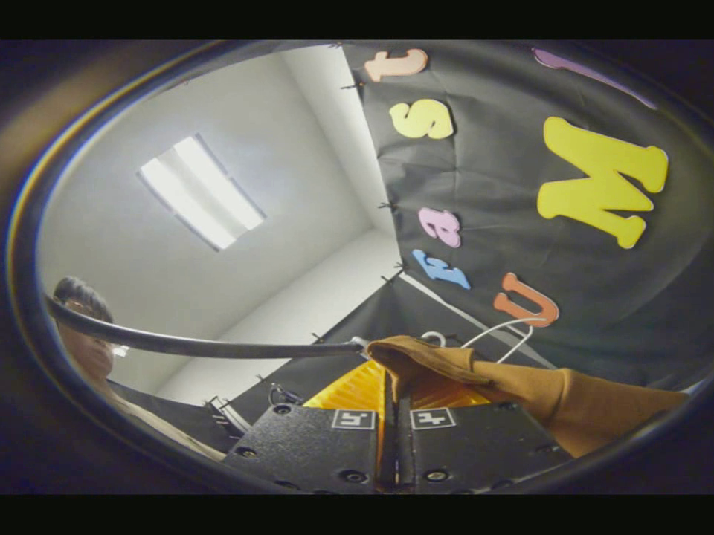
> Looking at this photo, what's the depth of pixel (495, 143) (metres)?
around 0.361 m
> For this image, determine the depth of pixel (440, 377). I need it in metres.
around 0.098 m
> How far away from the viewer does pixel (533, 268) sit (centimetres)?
around 53.7 cm
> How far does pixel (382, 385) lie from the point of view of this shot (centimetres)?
around 9.5 cm
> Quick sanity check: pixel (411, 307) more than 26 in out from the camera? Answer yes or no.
yes
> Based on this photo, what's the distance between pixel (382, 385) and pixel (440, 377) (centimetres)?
around 3.2 cm
